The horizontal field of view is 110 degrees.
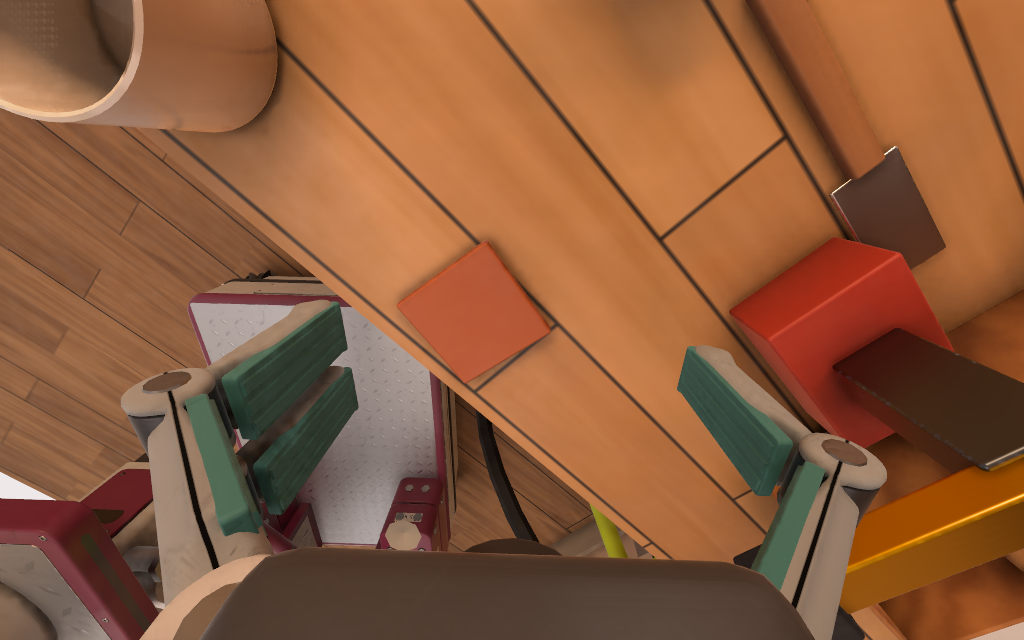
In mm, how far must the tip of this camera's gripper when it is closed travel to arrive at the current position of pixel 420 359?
137

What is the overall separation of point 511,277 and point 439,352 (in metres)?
0.071

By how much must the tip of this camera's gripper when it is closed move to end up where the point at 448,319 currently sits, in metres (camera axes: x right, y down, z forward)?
(-0.042, -0.016, 0.098)

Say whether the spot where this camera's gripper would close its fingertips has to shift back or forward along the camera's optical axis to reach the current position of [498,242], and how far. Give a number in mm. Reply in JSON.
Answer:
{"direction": "forward", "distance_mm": 86}

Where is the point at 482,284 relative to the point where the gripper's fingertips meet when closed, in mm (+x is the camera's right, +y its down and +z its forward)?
(-19, -37, 88)

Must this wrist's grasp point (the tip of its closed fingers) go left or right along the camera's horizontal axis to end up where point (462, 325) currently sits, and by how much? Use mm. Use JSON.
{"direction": "left", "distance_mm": 33}

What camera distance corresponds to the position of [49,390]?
1165mm

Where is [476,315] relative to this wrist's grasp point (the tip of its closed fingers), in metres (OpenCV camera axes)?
(-0.024, -0.018, 0.097)

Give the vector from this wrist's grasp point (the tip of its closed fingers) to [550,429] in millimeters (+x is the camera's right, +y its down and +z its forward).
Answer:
(28, 68, 143)

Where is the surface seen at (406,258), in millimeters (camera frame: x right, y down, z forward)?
(-65, -38, 223)

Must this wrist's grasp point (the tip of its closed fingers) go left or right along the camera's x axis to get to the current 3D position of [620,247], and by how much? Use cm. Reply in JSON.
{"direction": "right", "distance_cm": 6.4}

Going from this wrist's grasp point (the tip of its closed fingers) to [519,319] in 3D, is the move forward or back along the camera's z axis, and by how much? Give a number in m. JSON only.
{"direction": "forward", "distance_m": 0.097}

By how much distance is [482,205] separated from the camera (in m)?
0.209

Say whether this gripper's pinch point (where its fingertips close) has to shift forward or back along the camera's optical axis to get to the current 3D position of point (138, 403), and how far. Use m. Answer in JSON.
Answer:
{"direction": "back", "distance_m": 0.062}

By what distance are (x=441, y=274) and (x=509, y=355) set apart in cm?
6.9

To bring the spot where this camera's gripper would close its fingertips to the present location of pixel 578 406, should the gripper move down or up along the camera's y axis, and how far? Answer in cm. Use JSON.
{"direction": "down", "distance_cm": 4.8}

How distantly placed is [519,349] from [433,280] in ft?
0.232

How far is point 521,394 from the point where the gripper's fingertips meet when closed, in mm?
136

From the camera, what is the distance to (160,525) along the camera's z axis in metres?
0.054

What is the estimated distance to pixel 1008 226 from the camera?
207 millimetres
